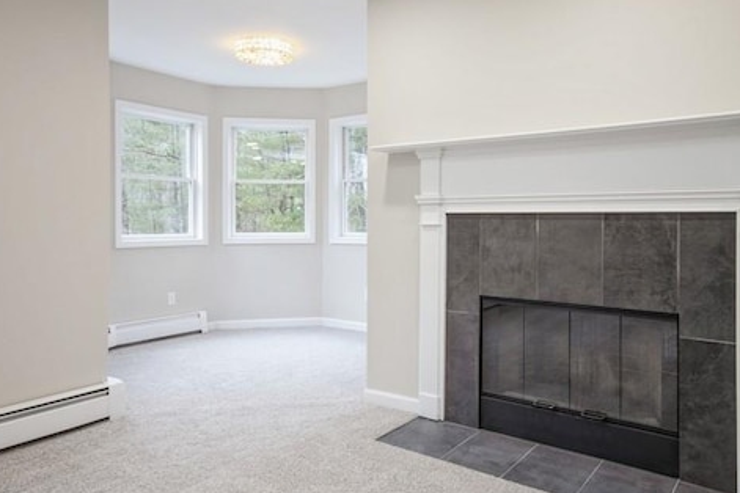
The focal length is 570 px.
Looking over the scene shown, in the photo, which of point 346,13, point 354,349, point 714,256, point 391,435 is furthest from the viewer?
point 354,349

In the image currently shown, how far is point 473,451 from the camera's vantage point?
293cm

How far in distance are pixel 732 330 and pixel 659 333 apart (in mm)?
314

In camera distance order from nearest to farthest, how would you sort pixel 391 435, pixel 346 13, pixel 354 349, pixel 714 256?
1. pixel 714 256
2. pixel 391 435
3. pixel 346 13
4. pixel 354 349

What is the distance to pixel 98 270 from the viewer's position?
11.1 feet

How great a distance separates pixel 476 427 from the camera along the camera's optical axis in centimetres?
323

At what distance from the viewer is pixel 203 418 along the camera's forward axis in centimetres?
343

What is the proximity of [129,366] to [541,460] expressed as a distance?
3317 millimetres

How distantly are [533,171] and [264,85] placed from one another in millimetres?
3956

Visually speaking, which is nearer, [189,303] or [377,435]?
[377,435]

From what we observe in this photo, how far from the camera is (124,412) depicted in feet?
11.5

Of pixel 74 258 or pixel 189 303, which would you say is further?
pixel 189 303

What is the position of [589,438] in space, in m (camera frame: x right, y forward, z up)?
(1.10, 2.87, -0.96)

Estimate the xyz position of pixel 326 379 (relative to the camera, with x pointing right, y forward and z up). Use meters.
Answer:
(-0.32, 4.22, -0.97)

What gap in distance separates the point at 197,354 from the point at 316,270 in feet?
5.64

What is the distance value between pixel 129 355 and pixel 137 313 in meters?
0.61

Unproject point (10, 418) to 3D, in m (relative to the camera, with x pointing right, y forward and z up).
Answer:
(-1.84, 2.99, -0.87)

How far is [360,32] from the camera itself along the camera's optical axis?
4305 mm

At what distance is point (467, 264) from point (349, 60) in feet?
8.70

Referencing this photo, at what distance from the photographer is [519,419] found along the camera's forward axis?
10.2 feet

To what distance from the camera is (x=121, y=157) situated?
5373 millimetres

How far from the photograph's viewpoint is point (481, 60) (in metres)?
3.11

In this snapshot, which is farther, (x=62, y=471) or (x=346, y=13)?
(x=346, y=13)
